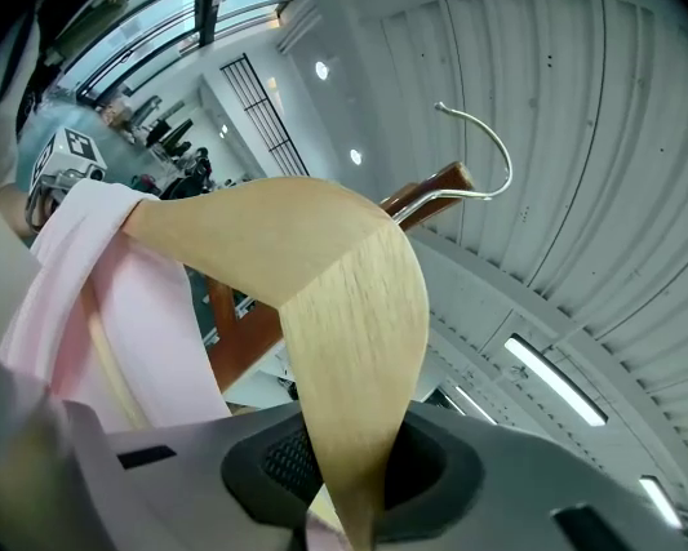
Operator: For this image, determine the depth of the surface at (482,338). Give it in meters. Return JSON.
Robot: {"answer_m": 2.21}
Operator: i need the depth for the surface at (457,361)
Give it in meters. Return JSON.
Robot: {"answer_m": 3.49}
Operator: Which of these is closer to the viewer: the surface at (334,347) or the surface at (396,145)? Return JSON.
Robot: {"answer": "surface at (334,347)"}
